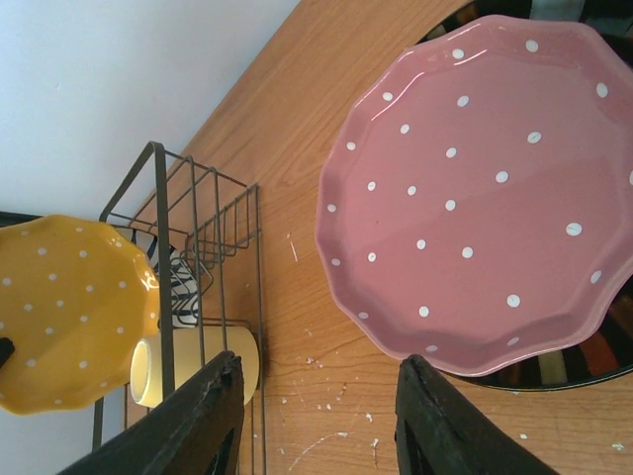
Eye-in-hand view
Quick one: depth of the surface at (x=47, y=211)? (in centimeters) Leave out the unit. Answer: 82.1
Where along the depth axis is the surface at (x=101, y=180), counting from the camera? (in centimeters) Leave out the unit. Answer: 73.8
What distance is the surface at (x=227, y=47) from the camera at? (in centimeters) Leave out the unit. Answer: 49.1
Depth of the surface at (x=72, y=425) from the viewer? (in centimeters) Leave out the unit. Answer: 77.6
